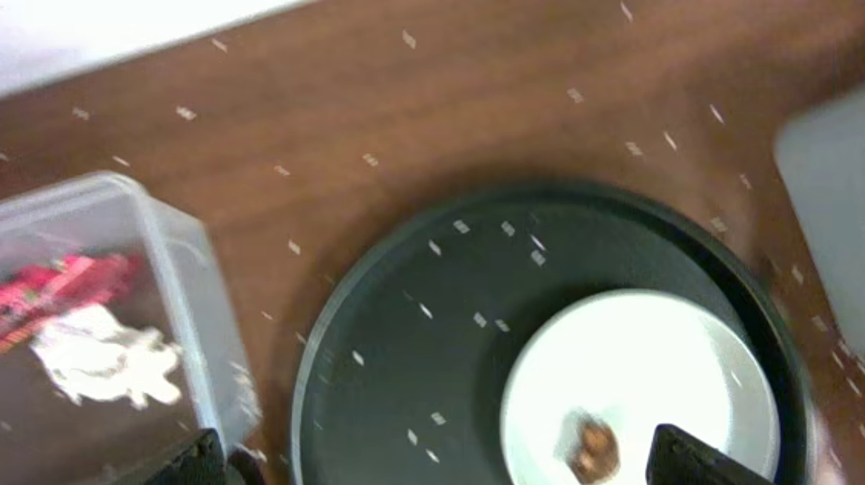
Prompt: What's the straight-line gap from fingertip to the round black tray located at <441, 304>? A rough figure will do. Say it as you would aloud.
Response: twenty-seven centimetres

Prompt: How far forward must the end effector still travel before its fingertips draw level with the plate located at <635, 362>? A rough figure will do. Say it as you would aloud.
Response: twenty-three centimetres

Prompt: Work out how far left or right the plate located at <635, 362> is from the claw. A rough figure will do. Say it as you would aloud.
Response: right: fourteen centimetres

